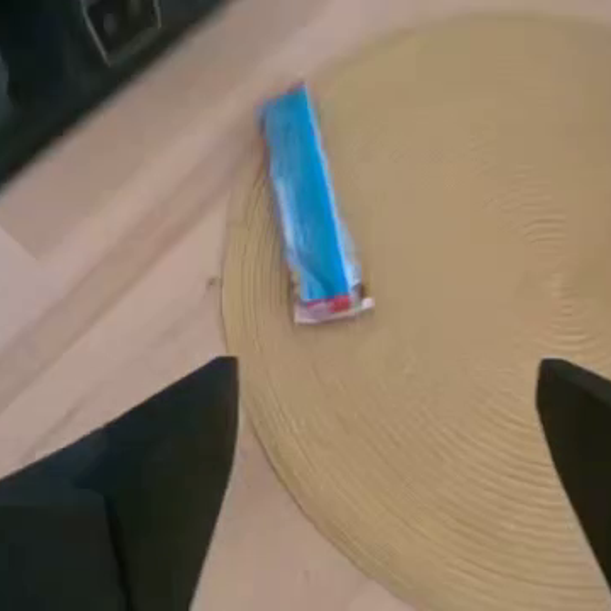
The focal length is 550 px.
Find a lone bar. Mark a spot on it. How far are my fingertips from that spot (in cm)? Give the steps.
Where the fingertips would meet: at (387, 398), depth ≈ 10.9 cm
Lone bar: at (318, 213), depth ≈ 28.7 cm
Forward = object depth − fingertip depth = 28.7 − 10.9 = 17.8 cm
Right of the fingertips ≈ -1.9 cm
Down from the fingertips ≈ -6.6 cm
Straight-line distance = √(forward² + right² + down²) = √(17.8² + (-1.9)² + (-6.6)²) = 19.1 cm
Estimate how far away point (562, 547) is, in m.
0.273
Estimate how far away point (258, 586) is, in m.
0.258
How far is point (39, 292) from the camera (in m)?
0.286
